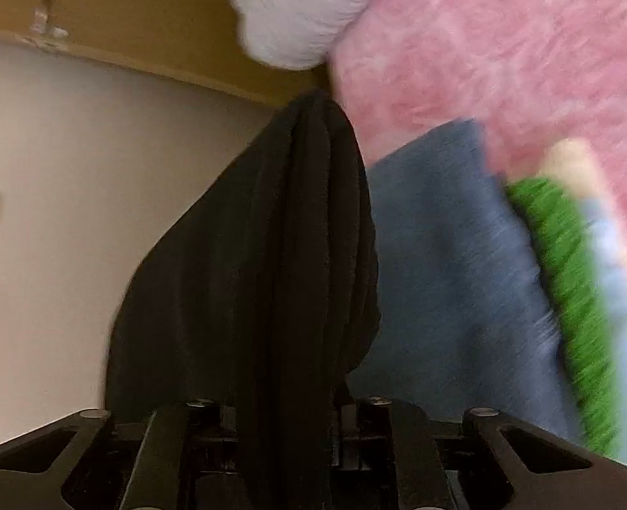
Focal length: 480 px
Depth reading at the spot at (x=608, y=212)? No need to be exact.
31 cm
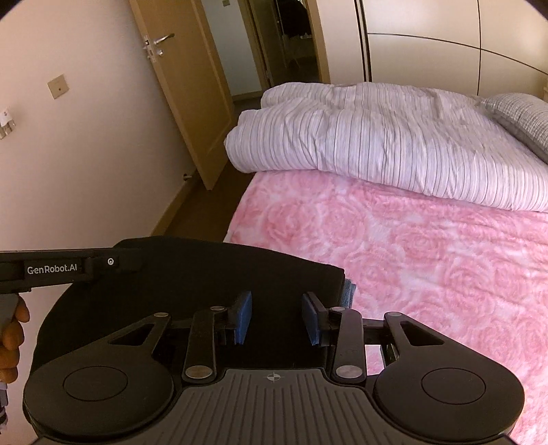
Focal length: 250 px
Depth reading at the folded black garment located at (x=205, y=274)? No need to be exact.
16 cm
